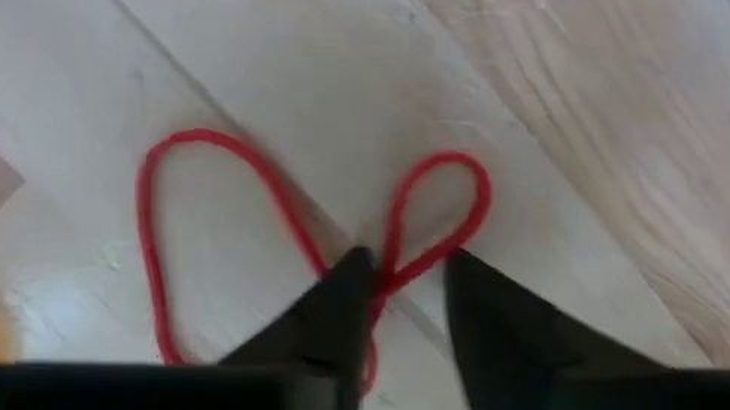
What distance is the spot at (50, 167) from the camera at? 9.4 centimeters
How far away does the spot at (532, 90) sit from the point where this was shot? 8.7 centimeters
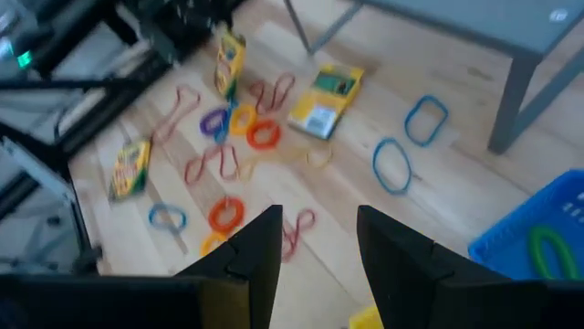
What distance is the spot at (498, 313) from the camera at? 4.2 centimeters
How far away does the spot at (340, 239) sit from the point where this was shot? 34.3 centimeters
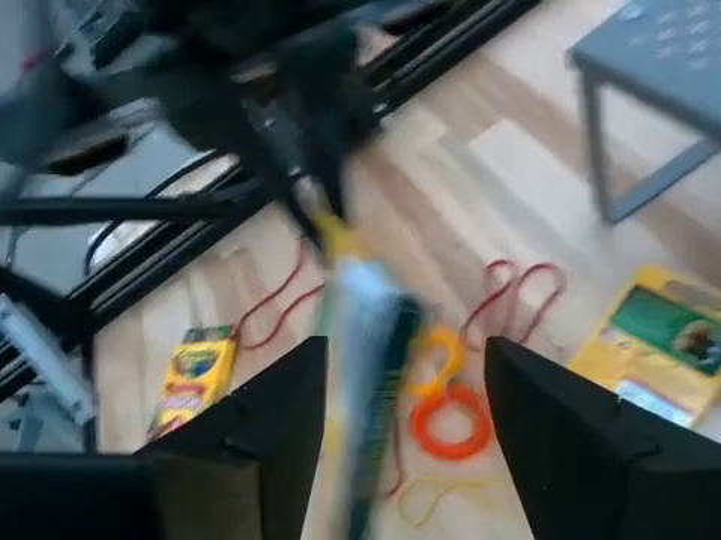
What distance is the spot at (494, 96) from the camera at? 46.2 centimeters
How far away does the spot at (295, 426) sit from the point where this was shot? 7.6 centimeters
